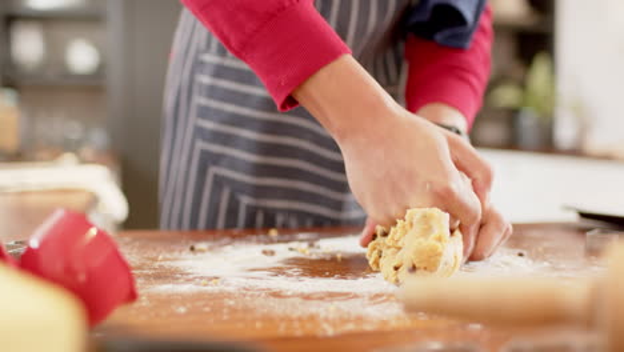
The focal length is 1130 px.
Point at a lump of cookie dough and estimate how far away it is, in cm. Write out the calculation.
Pixel: (416, 247)
Edges: (367, 256), (460, 238)
Size in the image = sqrt((460 - 367)^2 + (256 - 238)^2) = 95 px
Actual size ≈ 8.4 cm
Distance from the camera = focal length * actual size / size in the image = 1130 * 8.4 / 95 = 99.9 cm
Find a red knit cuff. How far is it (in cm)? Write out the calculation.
Pixel: (446, 96)
Edges: (407, 91), (480, 102)
Size in the image = sqrt((480 - 407)^2 + (102 - 91)^2) = 74 px
Actual size ≈ 9.2 cm
Distance from the camera = focal length * actual size / size in the image = 1130 * 9.2 / 74 = 140.5 cm
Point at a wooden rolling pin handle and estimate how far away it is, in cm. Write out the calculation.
Pixel: (503, 299)
Edges: (399, 294), (591, 303)
Size in the image = sqrt((591 - 399)^2 + (303 - 294)^2) = 192 px
Actual size ≈ 11.1 cm
Distance from the camera = focal length * actual size / size in the image = 1130 * 11.1 / 192 = 65.3 cm
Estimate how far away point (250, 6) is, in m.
1.074
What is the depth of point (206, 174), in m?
1.435
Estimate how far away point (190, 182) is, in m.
1.449
